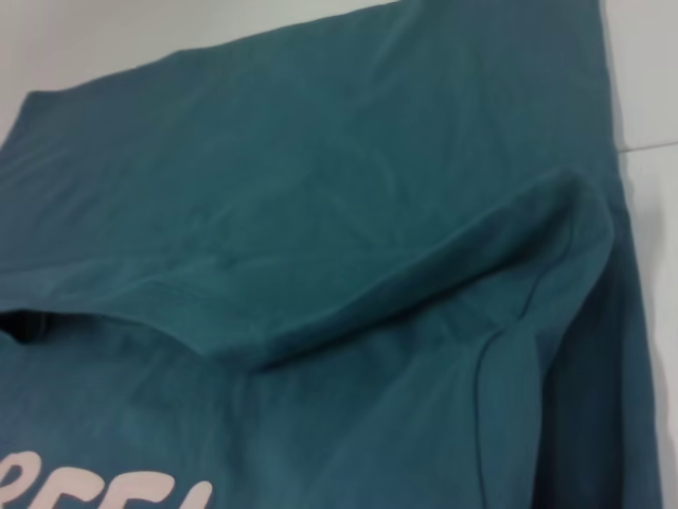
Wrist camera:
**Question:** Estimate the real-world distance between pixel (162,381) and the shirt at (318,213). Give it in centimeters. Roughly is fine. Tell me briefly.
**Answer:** The real-world distance between pixel (162,381) and the shirt at (318,213) is approximately 13 cm.

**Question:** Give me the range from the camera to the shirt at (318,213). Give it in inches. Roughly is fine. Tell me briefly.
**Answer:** Measured from the camera, the shirt at (318,213) is 15 in away.

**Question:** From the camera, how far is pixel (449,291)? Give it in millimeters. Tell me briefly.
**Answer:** Looking through the camera, pixel (449,291) is about 306 mm away.

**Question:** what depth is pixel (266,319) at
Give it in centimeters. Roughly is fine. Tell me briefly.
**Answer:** The camera is separated from pixel (266,319) by 33 cm.

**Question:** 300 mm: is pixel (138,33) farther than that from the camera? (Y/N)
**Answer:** Y

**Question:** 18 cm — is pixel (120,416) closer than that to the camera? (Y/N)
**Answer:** N

